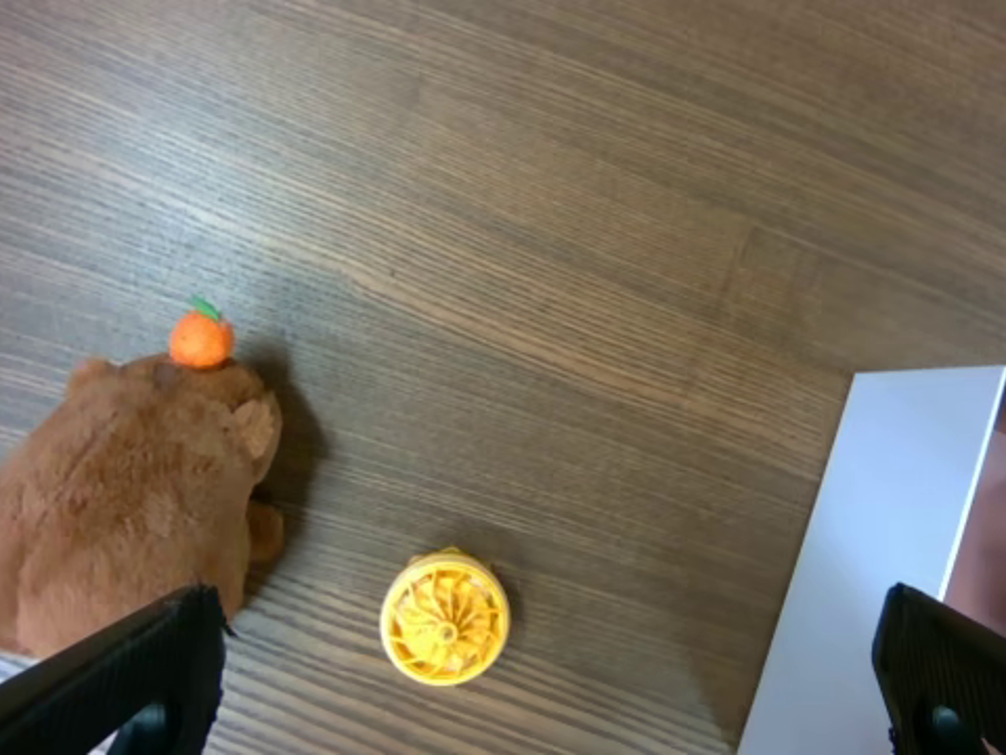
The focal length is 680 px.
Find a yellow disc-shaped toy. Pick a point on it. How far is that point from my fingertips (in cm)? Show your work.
Where the fingertips would meet: pixel (547, 620), depth ≈ 9.5 cm
Yellow disc-shaped toy: pixel (443, 611), depth ≈ 26.9 cm
Ahead = object depth − fingertip depth = 26.9 − 9.5 = 17.4 cm
Right of the fingertips ≈ -4.3 cm
Down from the fingertips ≈ 5.8 cm
Distance = √(ahead² + right² + down²) = √(17.4² + (-4.3)² + 5.8²) = 18.8 cm
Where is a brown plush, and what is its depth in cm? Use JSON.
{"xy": [118, 516], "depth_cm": 20.1}
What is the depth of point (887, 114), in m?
0.336
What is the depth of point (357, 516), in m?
0.291
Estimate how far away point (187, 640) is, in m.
0.086
